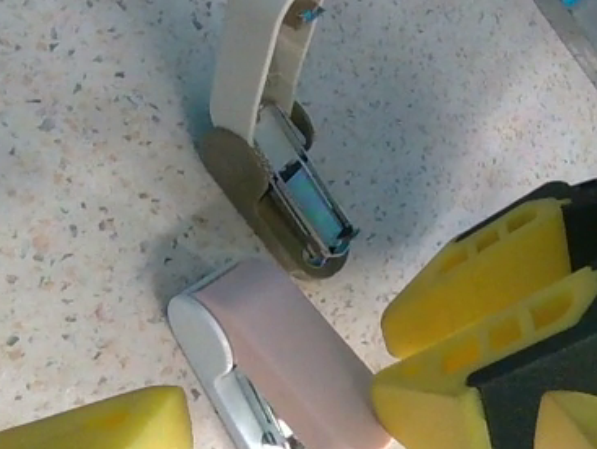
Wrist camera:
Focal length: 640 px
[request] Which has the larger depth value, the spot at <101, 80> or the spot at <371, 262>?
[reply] The spot at <371, 262> is the more distant one.
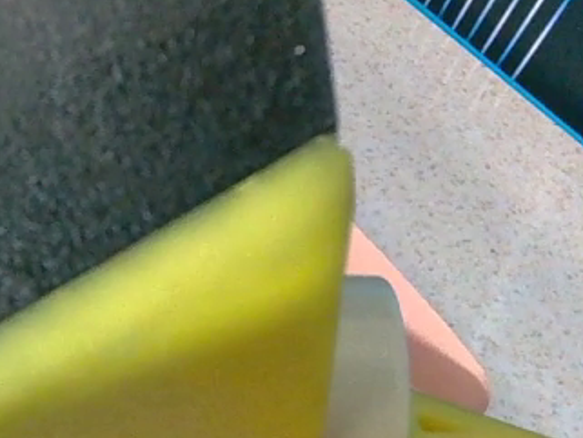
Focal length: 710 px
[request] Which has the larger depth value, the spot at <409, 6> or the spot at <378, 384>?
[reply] The spot at <409, 6> is the more distant one.
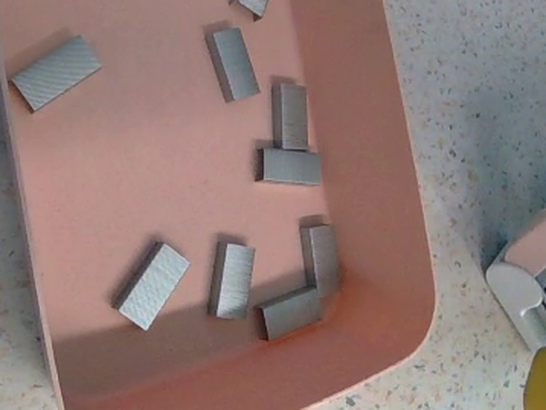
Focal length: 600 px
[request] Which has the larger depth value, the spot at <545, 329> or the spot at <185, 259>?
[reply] The spot at <545, 329> is the more distant one.
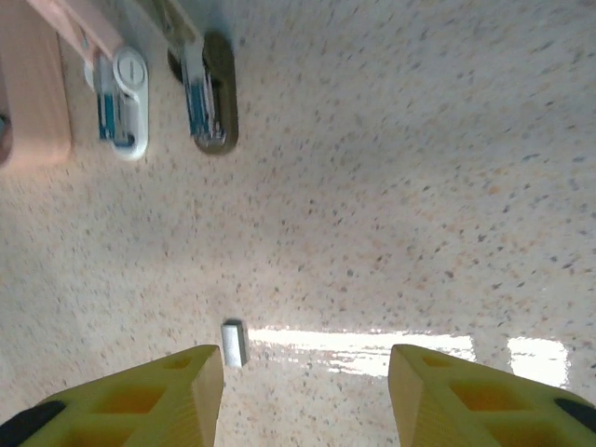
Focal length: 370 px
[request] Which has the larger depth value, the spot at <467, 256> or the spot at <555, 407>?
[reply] The spot at <467, 256> is the more distant one.
